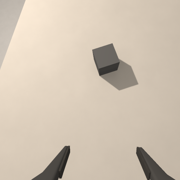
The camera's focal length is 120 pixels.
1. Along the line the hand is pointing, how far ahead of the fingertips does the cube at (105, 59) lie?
120 millimeters
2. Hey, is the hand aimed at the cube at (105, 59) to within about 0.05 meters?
no
